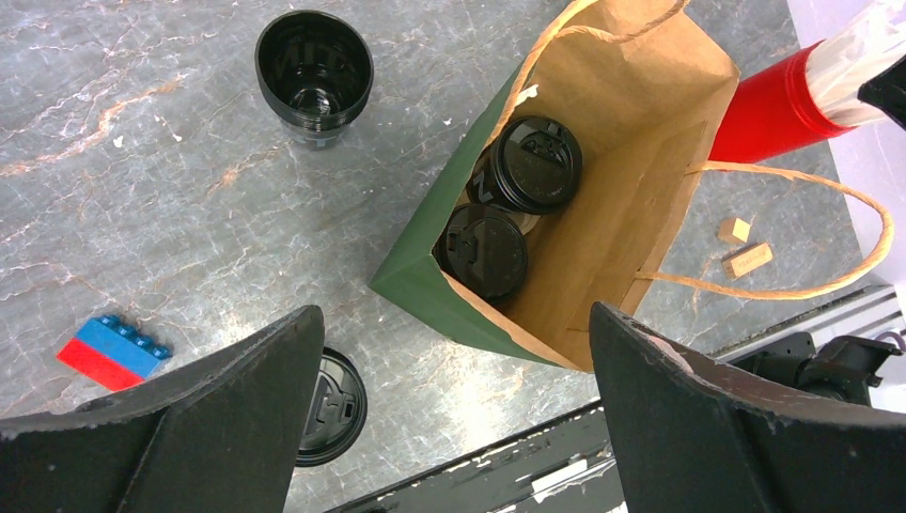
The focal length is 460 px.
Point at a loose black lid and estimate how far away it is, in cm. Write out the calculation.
Pixel: (326, 406)
Edges: (325, 462), (350, 362)
Apparent span = √((350 - 325)² + (462 - 362)²) = 103 px
Actual span ≈ 8.2 cm
Distance from the camera = focal length · actual span / apparent span = 460 · 8.2 / 103 = 36.6 cm
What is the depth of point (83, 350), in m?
0.364
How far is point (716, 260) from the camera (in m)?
0.611
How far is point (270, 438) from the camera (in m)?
0.107
